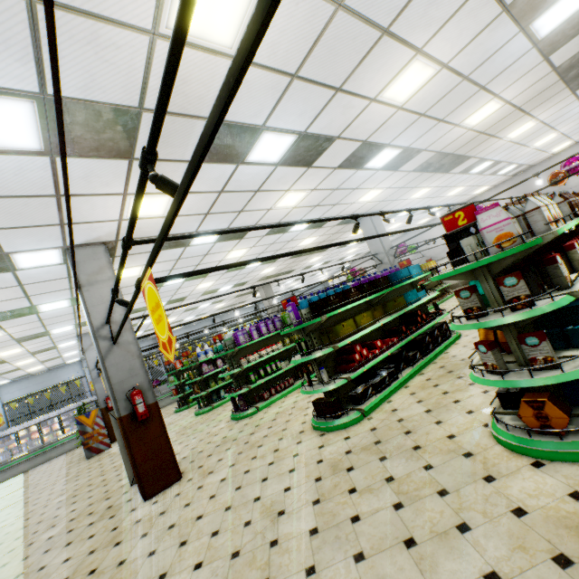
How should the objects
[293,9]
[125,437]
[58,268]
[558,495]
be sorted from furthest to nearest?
[58,268]
[125,437]
[293,9]
[558,495]

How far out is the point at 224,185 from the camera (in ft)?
18.7

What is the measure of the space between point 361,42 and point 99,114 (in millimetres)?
3305

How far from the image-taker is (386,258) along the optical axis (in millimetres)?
11836

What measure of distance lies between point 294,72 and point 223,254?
266 inches

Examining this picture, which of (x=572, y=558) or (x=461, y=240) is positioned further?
(x=461, y=240)

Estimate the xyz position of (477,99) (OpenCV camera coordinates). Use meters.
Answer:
(4.05, -4.09, 6.25)

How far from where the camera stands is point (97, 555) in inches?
160

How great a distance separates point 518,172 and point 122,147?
19179 mm

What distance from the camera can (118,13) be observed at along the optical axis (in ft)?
8.08

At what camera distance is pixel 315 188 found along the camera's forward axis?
750cm

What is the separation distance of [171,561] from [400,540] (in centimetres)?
265

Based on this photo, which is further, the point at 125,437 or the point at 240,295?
the point at 240,295

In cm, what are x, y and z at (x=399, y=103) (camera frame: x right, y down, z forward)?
(201, -339, 529)

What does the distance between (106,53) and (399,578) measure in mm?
5064

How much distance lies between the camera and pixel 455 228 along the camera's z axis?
3104 millimetres

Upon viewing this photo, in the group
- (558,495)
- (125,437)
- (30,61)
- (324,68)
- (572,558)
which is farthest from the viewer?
(125,437)

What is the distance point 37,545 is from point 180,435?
4080 millimetres

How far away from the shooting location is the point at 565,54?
5848mm

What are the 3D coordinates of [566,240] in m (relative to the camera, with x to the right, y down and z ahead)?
(3.82, -0.68, 3.98)

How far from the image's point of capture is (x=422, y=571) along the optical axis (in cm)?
212

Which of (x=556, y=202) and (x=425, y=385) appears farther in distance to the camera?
(x=425, y=385)

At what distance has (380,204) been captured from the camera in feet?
37.2
